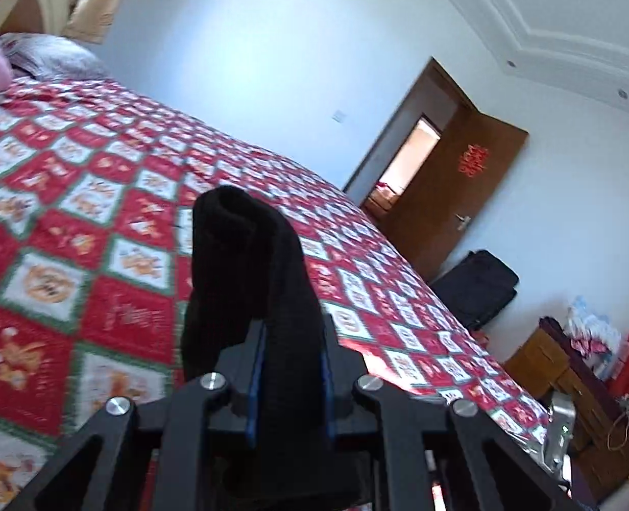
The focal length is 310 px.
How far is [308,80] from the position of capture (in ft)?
7.282

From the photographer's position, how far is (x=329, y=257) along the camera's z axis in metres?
0.762

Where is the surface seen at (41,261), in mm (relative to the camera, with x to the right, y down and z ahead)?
(-280, 10, 230)

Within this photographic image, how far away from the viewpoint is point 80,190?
0.371m

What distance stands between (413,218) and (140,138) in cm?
289.8

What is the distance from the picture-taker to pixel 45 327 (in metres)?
0.188

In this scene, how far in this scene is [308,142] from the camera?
2.525 metres

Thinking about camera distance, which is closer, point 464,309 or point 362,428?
point 362,428

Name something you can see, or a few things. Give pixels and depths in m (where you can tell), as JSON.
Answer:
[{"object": "black bag", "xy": [481, 287], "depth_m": 2.293}, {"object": "brown door", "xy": [469, 186], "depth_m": 2.681}, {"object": "grey pillow", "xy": [51, 56]}, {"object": "pants", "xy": [245, 252], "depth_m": 0.141}, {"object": "cluttered wooden cabinet", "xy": [577, 385]}]

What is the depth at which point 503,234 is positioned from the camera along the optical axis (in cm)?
240.0

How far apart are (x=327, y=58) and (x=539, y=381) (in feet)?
8.872

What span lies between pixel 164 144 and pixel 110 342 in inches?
27.05

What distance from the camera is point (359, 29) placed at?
206.4 centimetres

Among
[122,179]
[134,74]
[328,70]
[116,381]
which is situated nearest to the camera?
[116,381]

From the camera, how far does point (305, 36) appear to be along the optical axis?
78.50 inches

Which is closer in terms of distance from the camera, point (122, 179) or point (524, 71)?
point (122, 179)

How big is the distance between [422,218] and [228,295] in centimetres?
315.8

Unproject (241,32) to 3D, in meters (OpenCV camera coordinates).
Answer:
(-0.509, -1.640, 1.831)
